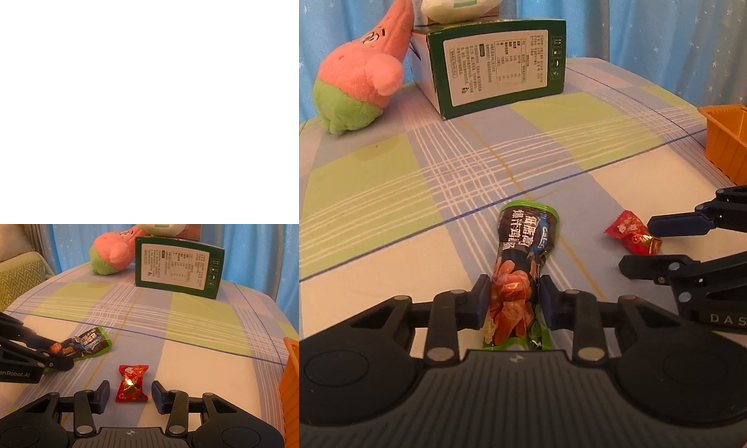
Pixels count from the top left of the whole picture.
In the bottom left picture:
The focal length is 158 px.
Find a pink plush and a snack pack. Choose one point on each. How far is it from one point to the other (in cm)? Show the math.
Pink plush: at (114, 253), depth ≈ 35.3 cm
Snack pack: at (88, 344), depth ≈ 20.0 cm
Offset in the image plane ≈ 23.5 cm
Depth offset = 35.3 − 20.0 = 15.3 cm
Distance = √(offset in the image plane² + depth offset²) = √(23.5² + 15.3²) = 28.0 cm
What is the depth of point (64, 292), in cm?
36.2
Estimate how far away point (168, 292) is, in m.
0.340
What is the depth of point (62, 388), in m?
0.168
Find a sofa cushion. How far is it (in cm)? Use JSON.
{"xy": [19, 278], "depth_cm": 81.2}
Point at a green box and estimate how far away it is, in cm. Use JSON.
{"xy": [176, 268], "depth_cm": 30.7}
